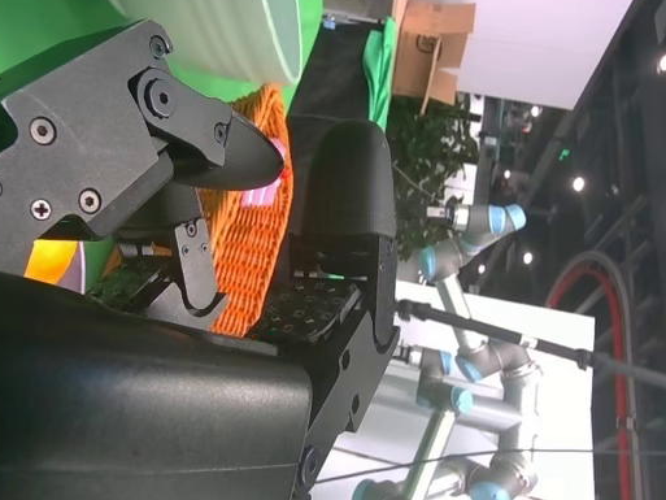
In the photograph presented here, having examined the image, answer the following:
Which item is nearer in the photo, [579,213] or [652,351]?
[652,351]

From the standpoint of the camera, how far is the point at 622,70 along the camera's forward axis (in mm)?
5579

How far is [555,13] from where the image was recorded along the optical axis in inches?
96.16

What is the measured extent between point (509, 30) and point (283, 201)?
2.442 meters

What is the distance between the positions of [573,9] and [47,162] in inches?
112.02

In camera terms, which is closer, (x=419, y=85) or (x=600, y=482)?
(x=419, y=85)

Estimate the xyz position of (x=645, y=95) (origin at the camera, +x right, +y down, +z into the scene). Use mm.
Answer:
(3113, -1539, 5065)

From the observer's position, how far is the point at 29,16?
10.36 inches

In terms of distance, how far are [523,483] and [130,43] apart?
1.922 m

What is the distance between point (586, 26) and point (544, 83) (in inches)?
14.51

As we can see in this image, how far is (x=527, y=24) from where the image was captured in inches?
98.85

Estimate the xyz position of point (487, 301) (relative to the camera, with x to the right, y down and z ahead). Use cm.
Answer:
(69.6, 23.5, 230.0)

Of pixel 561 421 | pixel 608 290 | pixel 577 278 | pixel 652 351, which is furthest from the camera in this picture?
pixel 577 278

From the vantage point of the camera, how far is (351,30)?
4.531ft

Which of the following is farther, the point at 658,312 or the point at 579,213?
the point at 579,213

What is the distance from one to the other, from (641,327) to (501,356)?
138.65 inches

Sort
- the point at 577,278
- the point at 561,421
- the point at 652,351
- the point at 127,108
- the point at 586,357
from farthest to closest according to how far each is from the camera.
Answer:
the point at 577,278 > the point at 652,351 > the point at 561,421 > the point at 586,357 > the point at 127,108

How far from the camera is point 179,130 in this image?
0.129 m

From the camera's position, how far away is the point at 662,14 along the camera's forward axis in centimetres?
492.3

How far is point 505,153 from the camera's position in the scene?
6519 mm

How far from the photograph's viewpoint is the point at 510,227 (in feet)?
4.902

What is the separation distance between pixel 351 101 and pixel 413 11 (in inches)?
56.67

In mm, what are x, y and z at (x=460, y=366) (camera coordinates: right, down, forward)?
(476, 439, 1906)
